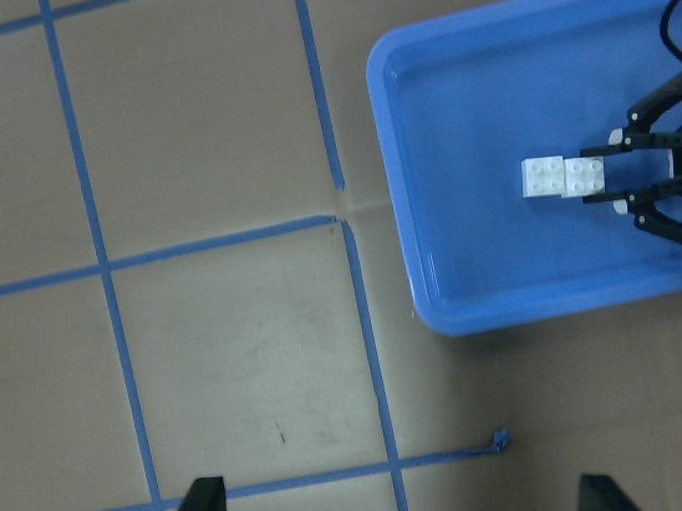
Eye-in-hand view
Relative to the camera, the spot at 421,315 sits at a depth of 19.9 inches.
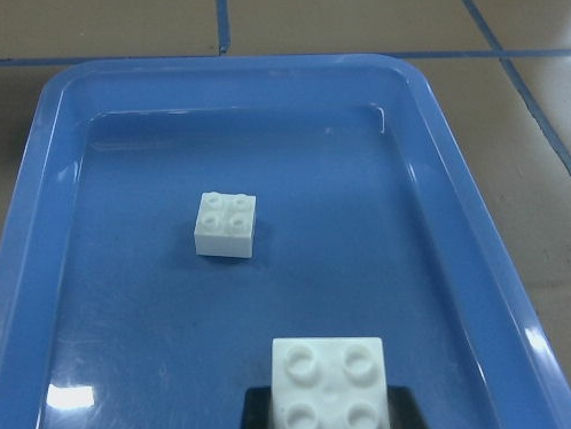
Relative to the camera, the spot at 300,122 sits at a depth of 15.4 inches.
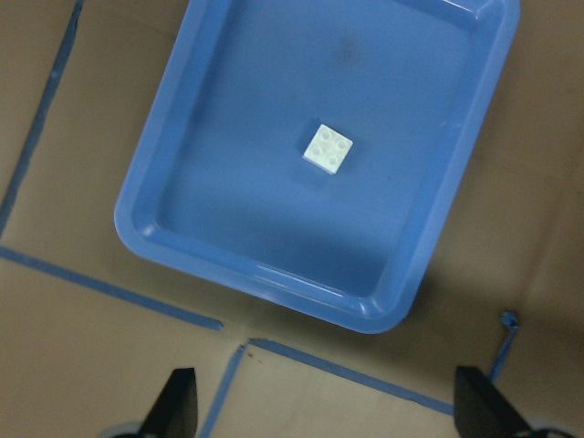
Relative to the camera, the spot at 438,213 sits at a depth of 14.9 inches.
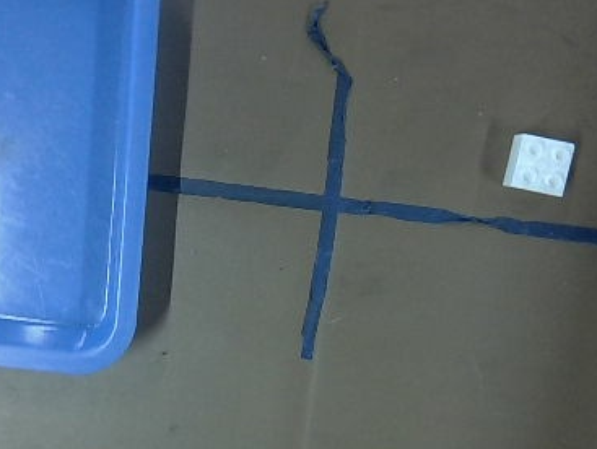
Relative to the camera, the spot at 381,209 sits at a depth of 18.6 inches.
